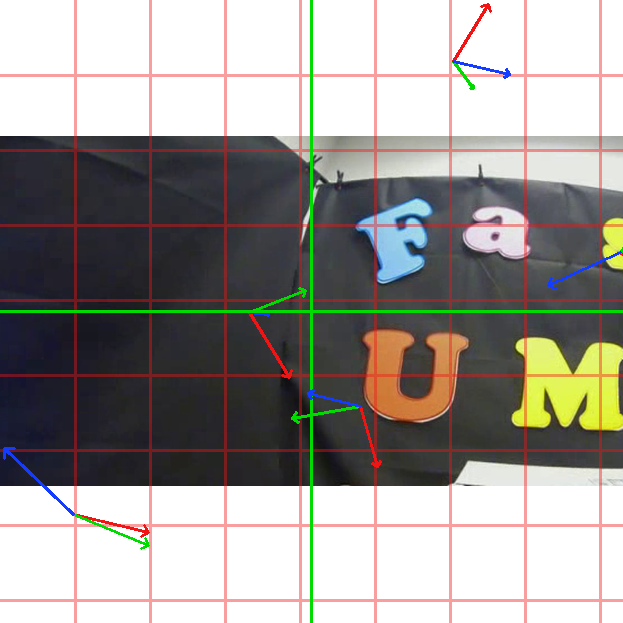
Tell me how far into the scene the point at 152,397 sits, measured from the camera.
Around 806 mm.
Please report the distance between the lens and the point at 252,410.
Around 966 mm.
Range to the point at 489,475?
Around 528 mm.
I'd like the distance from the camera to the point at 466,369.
Around 917 mm.
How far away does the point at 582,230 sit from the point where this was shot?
Around 921 mm.
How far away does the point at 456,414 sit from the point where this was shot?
Around 879 mm.
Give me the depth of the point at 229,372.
Around 951 mm.
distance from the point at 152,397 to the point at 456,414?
Around 801 mm.
